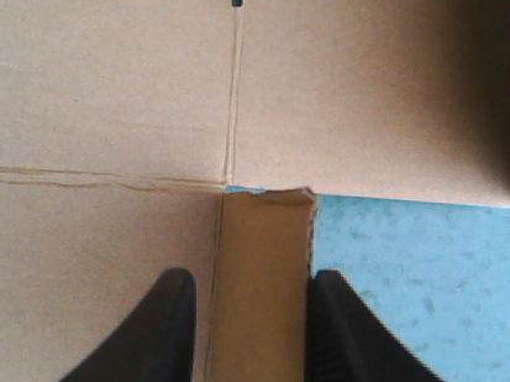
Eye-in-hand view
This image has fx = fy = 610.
Measured left/right from the fingertips, the box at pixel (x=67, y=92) sits 2.2 inches to the left.
Along the gripper's pointing direction, the box lies ahead of the fingertips by 3.2 inches.
